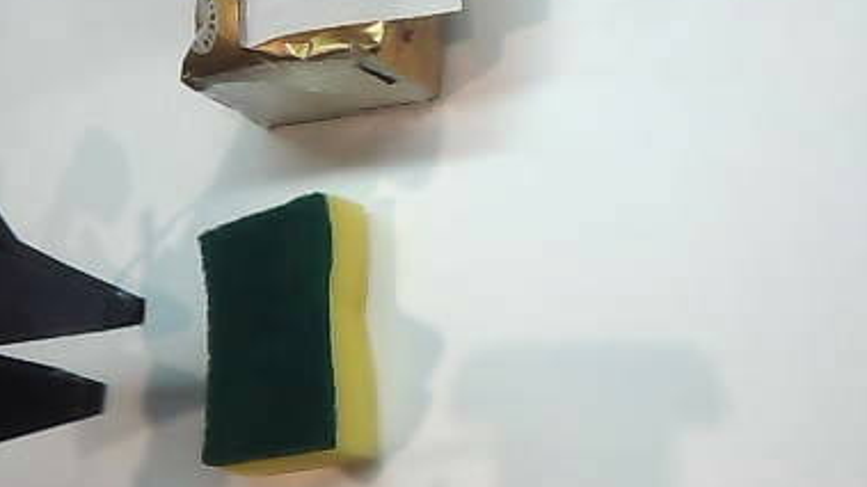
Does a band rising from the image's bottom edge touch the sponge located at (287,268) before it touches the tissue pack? Yes
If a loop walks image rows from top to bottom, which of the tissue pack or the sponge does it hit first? The tissue pack
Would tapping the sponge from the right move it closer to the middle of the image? No
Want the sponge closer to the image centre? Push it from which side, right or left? Left
